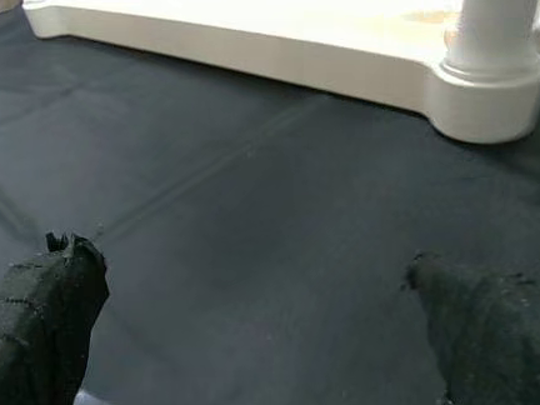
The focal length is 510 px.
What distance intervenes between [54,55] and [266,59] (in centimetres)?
23.7

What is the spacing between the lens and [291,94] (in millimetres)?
340

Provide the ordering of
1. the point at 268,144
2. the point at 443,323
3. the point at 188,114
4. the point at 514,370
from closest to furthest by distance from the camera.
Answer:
1. the point at 514,370
2. the point at 443,323
3. the point at 268,144
4. the point at 188,114

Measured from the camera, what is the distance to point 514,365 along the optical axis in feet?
0.245

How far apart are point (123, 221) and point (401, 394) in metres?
0.153

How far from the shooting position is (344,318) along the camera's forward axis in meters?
0.187

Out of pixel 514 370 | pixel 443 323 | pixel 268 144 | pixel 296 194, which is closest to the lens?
pixel 514 370

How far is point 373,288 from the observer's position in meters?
0.197

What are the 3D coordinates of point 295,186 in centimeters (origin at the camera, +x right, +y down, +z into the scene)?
(1.2, -0.8, 25.6)

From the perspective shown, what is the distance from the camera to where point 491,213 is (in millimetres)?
222

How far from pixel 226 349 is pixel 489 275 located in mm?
115

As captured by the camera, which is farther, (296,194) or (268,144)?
(268,144)

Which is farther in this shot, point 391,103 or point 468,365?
point 391,103

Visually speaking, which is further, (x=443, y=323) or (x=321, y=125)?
(x=321, y=125)

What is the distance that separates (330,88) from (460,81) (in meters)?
0.093

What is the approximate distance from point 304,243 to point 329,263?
0.017 m

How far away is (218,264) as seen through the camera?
218 millimetres

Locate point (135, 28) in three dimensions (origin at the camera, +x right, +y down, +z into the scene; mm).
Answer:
(-120, -155, 446)

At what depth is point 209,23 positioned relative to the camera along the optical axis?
0.388 m

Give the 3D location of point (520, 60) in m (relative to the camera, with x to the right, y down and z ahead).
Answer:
(0.117, -0.067, 0.250)

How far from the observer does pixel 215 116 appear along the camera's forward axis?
0.329m

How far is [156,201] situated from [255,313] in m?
0.095

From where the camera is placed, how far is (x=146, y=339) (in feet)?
0.623
